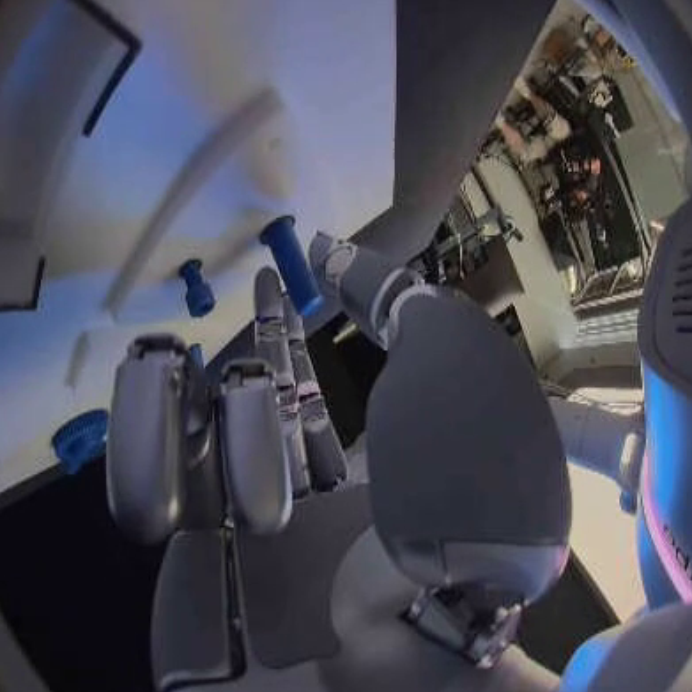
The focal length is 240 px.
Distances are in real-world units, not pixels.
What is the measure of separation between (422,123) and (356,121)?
0.196 feet

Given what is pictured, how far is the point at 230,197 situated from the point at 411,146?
128 mm

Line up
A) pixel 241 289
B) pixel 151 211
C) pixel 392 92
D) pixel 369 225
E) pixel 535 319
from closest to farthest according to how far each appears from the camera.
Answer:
pixel 151 211, pixel 392 92, pixel 241 289, pixel 369 225, pixel 535 319

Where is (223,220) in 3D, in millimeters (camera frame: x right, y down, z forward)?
(-56, -46, 95)

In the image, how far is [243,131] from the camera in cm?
6.8

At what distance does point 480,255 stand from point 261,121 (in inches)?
66.68

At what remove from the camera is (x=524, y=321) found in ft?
8.35

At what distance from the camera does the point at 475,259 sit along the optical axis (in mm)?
1433

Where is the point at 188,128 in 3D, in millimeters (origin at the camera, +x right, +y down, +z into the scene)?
(-49, -54, 53)

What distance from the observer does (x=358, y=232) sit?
229mm

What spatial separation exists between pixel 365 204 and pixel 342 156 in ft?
0.23

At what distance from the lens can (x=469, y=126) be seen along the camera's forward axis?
0.504 ft

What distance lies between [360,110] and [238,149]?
0.194 ft

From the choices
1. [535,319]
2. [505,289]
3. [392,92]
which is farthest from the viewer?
[535,319]

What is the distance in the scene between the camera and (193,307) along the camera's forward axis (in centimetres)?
9.6

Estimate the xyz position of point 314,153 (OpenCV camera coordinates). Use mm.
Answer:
(-16, -75, 101)

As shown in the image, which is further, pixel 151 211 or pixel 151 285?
pixel 151 285

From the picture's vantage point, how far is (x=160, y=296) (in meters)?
0.10

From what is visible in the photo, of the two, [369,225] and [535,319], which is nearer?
[369,225]

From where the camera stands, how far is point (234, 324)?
0.22 meters

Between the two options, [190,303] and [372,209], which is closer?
[190,303]

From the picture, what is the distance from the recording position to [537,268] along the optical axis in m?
2.39

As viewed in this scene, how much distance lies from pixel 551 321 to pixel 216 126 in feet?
12.02
